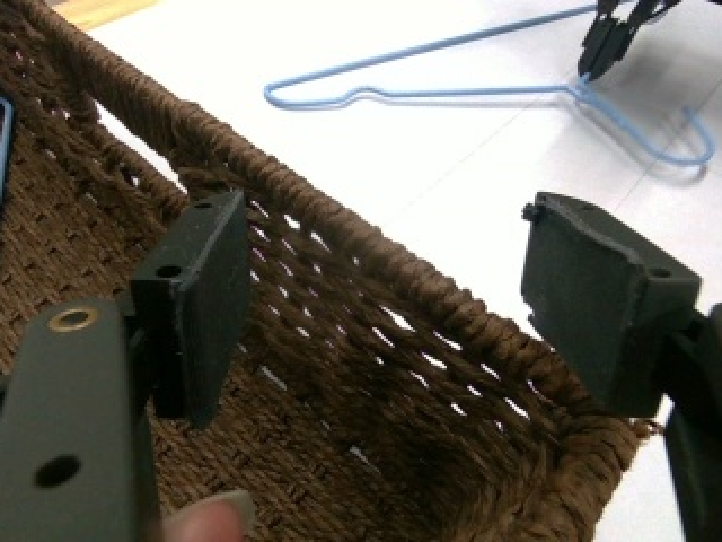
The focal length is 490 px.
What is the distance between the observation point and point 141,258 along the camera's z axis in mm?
248

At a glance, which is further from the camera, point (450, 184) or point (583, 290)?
point (450, 184)

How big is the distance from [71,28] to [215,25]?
0.785 ft

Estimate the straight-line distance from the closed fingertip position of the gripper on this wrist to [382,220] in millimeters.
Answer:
173

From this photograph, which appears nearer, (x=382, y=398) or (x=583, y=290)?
(x=583, y=290)

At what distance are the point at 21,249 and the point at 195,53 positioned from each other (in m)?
0.202

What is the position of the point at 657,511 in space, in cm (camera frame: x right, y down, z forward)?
(11.9, 9.6, 19.5)

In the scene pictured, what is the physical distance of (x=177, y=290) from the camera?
0.074 meters

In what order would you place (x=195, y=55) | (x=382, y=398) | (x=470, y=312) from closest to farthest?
(x=470, y=312)
(x=382, y=398)
(x=195, y=55)

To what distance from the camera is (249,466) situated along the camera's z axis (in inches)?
7.58

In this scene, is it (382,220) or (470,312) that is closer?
(470,312)

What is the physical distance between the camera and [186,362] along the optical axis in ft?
0.259

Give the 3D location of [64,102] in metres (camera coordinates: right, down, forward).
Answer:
(-0.134, -0.076, 0.218)

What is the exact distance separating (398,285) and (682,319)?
0.057m

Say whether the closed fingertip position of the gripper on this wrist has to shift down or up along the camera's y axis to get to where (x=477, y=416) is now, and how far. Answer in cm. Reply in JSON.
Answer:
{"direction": "down", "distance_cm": 4.1}

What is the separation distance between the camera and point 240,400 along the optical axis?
208 millimetres

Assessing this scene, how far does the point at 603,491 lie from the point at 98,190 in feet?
0.897

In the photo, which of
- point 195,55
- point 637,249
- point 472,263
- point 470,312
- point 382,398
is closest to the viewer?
point 637,249

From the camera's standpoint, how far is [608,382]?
0.082m

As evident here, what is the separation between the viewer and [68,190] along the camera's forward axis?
0.897ft

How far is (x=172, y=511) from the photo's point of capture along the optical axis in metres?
0.181

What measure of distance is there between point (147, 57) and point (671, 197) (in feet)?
1.231

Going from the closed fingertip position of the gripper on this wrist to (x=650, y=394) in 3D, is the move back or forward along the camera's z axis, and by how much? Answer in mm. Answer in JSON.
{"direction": "back", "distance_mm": 26}

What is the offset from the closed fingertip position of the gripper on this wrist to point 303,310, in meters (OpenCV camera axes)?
(-0.022, 0.017, 0.051)

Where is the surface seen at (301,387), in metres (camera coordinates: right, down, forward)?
(-0.026, 0.050, 0.209)

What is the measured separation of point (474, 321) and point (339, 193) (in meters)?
0.197

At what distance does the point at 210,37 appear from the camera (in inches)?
15.11
